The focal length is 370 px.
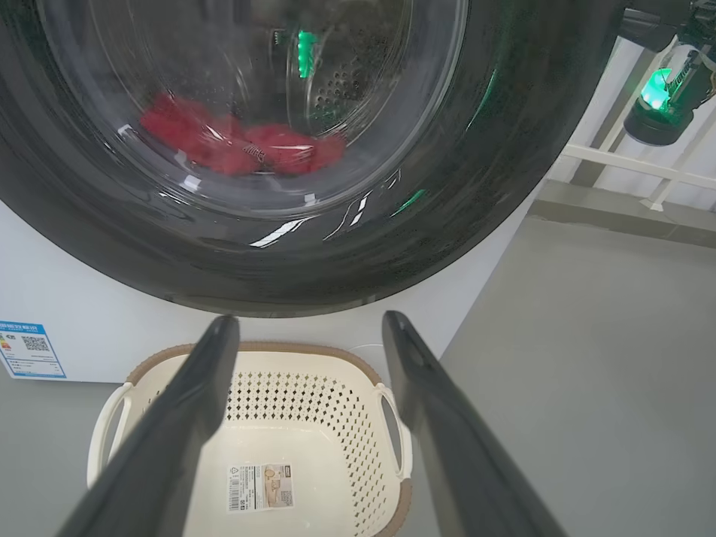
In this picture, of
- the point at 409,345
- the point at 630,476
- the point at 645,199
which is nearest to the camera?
the point at 409,345

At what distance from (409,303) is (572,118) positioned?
0.25 metres

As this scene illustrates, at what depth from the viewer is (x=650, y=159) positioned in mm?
1409

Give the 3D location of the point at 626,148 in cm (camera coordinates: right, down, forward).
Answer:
(97.7, -43.6, 140.9)

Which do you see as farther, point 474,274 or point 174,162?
point 474,274

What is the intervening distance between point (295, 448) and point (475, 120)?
17.62 inches

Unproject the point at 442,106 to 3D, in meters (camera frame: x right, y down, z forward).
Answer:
(0.069, -0.132, 0.311)

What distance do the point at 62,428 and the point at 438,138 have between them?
1.862 feet

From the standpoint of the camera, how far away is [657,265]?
1.29m

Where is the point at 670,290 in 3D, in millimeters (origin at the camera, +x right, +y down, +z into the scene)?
(954, 69, 1172)

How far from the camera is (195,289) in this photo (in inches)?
13.75

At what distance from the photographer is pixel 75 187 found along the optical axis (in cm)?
27.8

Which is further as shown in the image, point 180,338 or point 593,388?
point 593,388

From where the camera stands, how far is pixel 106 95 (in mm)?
293

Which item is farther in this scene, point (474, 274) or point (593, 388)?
point (593, 388)

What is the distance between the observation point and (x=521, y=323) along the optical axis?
0.86m

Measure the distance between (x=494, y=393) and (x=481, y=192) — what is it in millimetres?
463

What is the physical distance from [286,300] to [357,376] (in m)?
0.15

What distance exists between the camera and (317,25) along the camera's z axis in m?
0.32

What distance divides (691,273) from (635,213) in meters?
0.28

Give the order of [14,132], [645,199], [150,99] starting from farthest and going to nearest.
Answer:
[645,199] → [150,99] → [14,132]

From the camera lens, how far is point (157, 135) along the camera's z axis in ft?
1.14

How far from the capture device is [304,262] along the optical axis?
0.36m
